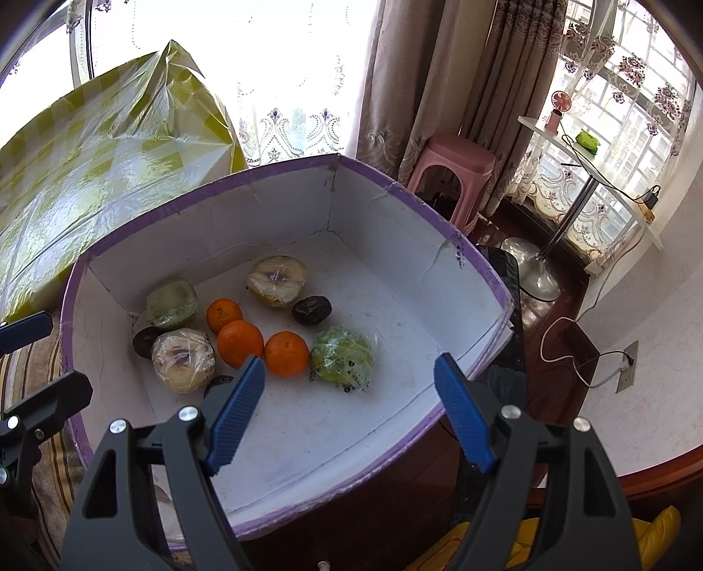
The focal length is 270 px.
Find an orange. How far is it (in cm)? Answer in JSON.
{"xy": [286, 355], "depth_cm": 22.0}
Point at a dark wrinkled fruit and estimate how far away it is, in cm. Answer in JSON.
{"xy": [311, 310], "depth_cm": 25.7}
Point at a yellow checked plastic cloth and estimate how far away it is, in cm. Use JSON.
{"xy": [143, 133], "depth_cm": 29.6}
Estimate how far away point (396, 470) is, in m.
0.651
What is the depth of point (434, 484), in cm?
62.4
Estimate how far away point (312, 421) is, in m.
0.219
